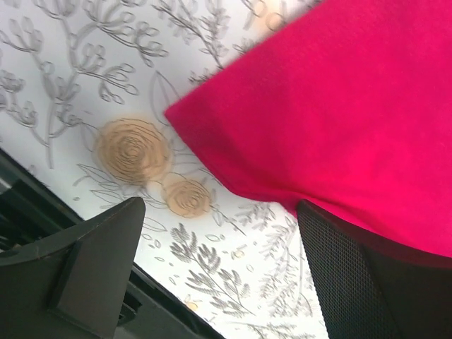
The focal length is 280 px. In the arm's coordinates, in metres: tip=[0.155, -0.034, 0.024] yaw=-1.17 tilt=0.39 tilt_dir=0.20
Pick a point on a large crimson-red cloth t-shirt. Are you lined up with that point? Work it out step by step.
Large crimson-red cloth t-shirt: at (332, 116)
Spot straight below the gripper: (216, 191)
Error right in the picture ≈ 0.058 m
Error up in the picture ≈ 0.045 m
Picture right, in the arm's axes = (cos(yaw), sin(yaw)) = (cos(-1.17), sin(-1.17)) = (0.390, -0.921)
Picture up, in the arm's axes = (-sin(yaw), cos(yaw)) = (0.921, 0.390)
Move = error right * picture right + error up * picture up = 0.058 * (0.390, -0.921) + 0.045 * (0.921, 0.390) = (0.064, -0.036) m
Goal = tip + move = (0.155, -0.034) + (0.064, -0.036) = (0.219, -0.070) m
Length of the move = sqrt(0.064^2 + (-0.036)^2) = 0.073 m
Lined up (within 0.02 m)? 0.073 >= 0.02, so no
